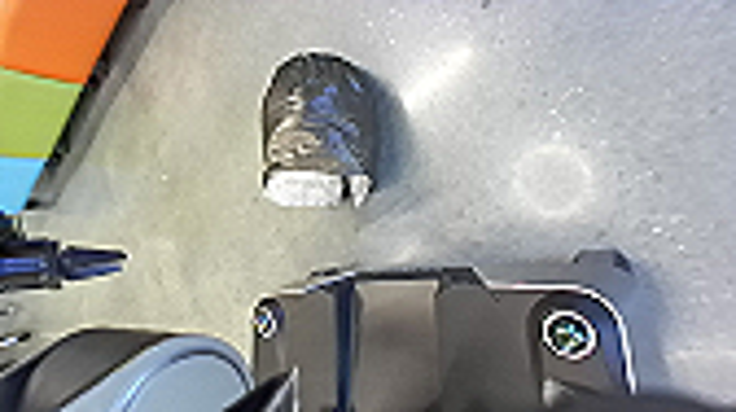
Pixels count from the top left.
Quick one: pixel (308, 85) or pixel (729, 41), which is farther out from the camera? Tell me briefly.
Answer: Pixel (308, 85) is deeper.
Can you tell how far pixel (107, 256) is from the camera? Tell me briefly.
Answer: 52.0 cm, roughly.
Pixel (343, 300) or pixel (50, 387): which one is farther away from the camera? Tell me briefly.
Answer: Looks like pixel (343, 300).
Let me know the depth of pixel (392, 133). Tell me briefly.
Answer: 94.0 cm.
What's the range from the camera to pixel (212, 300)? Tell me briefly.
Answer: Approximately 135.7 cm.
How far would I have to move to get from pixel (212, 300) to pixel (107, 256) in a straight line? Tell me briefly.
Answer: Roughly 89.6 cm.
